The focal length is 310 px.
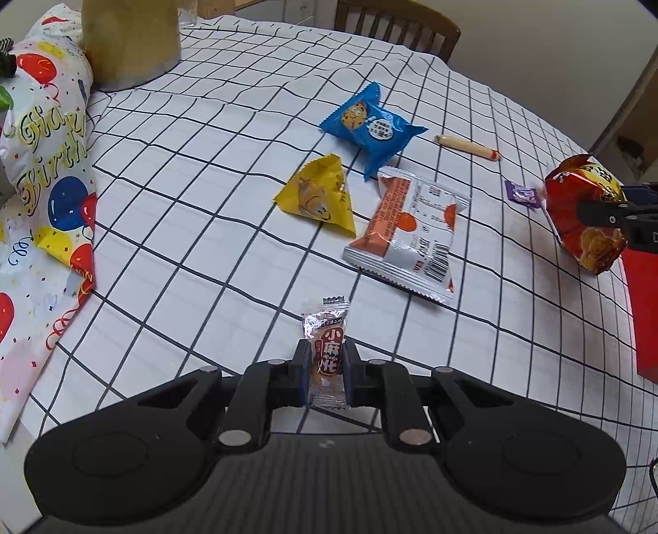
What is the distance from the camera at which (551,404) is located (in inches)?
7.15

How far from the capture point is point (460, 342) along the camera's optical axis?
0.652 feet

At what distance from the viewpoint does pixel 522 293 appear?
0.228 metres

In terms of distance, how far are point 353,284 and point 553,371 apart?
188 mm

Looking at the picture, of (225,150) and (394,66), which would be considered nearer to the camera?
(225,150)

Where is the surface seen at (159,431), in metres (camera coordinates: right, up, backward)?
(-0.039, -0.037, -0.057)

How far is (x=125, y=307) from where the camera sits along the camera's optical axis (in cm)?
17.4

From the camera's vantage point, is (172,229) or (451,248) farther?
(451,248)

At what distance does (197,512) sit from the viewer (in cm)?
3.8

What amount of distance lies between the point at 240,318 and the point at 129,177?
0.173 metres

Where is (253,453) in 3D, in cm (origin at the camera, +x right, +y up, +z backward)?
(-1.5, -3.7, -5.5)

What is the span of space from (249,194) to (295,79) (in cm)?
20.3

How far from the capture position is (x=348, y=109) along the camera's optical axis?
0.247 meters

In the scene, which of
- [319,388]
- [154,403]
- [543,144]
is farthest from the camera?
[543,144]

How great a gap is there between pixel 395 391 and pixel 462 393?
20mm

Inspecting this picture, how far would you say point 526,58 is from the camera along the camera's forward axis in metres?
0.751

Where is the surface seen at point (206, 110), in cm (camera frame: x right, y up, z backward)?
(-12.9, 17.6, -28.0)

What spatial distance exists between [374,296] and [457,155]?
20.9 centimetres

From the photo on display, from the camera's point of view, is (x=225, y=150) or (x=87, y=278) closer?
(x=87, y=278)

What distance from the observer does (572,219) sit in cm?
18.1

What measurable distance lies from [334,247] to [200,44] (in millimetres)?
451

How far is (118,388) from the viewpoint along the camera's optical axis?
0.149 m

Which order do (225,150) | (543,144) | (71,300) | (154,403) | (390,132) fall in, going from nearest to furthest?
1. (154,403)
2. (71,300)
3. (390,132)
4. (225,150)
5. (543,144)
